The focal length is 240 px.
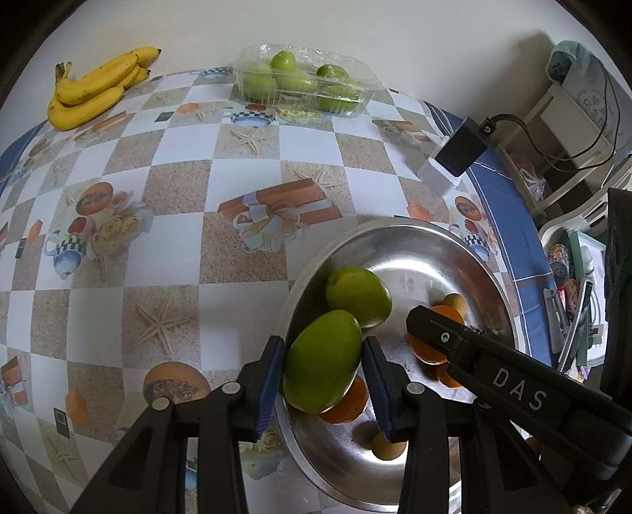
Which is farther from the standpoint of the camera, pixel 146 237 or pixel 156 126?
pixel 156 126

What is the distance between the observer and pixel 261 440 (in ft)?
0.447

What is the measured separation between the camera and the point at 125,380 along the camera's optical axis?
123 millimetres

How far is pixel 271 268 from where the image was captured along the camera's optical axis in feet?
0.594

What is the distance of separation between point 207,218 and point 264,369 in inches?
5.58

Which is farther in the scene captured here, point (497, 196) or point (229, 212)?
point (497, 196)

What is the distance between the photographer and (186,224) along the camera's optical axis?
0.569 ft

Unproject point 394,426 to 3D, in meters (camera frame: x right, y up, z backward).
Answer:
(0.024, -0.048, -0.065)

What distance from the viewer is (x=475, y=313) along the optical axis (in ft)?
0.694

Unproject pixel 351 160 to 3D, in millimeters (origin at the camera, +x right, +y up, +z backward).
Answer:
(34, 129, -243)

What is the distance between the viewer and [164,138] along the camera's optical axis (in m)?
0.194

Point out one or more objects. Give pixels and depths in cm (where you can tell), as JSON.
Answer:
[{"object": "clear tray", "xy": [304, 85]}, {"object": "green mango", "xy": [322, 362], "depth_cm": 11.0}, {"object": "checked tablecloth", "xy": [166, 253], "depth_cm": 16.2}]

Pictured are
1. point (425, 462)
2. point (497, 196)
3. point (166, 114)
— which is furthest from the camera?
point (497, 196)

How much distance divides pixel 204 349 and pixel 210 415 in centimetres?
9.9

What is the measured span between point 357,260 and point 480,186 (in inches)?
11.90

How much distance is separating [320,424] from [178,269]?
0.152m

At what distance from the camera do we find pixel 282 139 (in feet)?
0.750

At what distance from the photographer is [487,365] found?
0.207ft
